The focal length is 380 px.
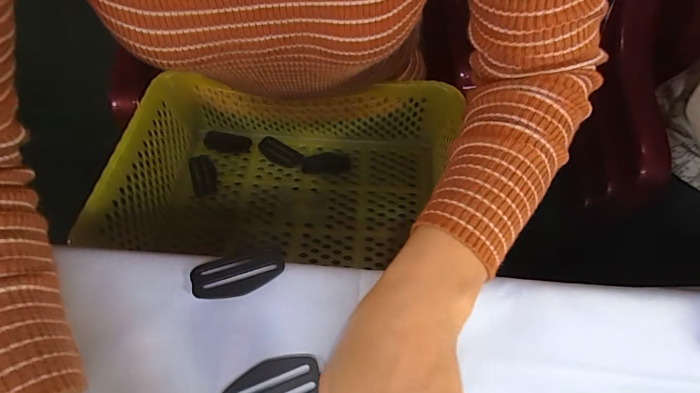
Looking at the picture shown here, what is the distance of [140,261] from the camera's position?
25.7 centimetres

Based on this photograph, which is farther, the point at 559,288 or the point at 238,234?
the point at 238,234

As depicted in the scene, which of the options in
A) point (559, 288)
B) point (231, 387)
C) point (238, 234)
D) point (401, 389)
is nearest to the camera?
point (401, 389)

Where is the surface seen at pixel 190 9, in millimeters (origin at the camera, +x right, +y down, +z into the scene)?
(-93, -109, 222)

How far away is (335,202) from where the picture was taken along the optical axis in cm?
45.2

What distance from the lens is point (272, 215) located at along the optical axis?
446 mm

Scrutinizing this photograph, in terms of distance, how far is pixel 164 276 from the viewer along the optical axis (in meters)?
0.252

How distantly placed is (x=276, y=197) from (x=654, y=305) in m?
0.363

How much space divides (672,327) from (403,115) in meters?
0.321

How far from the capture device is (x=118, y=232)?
14.55 inches

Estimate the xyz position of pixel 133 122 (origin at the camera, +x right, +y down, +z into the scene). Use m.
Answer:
(-0.228, -0.078, 0.401)

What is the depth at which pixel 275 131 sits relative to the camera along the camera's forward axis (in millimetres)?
497

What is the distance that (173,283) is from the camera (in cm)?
24.9

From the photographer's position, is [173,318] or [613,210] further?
[613,210]

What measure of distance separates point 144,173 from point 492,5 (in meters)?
0.368

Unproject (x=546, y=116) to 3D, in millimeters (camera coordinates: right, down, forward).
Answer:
(127, -51, 245)

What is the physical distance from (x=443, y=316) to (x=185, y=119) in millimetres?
410

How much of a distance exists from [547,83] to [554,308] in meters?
0.146

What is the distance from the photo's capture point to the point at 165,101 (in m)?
0.449

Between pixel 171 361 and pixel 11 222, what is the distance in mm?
123

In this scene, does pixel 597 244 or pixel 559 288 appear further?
pixel 597 244

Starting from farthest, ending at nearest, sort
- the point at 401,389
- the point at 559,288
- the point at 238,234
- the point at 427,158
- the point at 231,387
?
the point at 427,158 → the point at 238,234 → the point at 559,288 → the point at 231,387 → the point at 401,389

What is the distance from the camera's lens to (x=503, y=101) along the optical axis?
0.258 m
